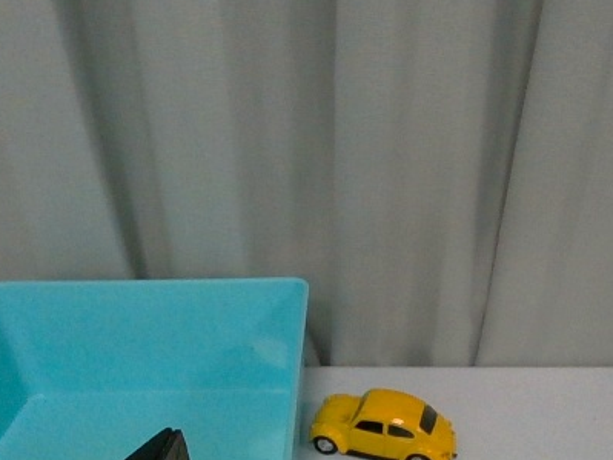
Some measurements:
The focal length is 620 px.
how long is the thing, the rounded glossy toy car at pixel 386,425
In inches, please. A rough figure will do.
4 inches

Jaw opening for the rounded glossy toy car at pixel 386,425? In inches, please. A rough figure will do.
2 inches

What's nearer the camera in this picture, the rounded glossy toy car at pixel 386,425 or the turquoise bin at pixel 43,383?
the rounded glossy toy car

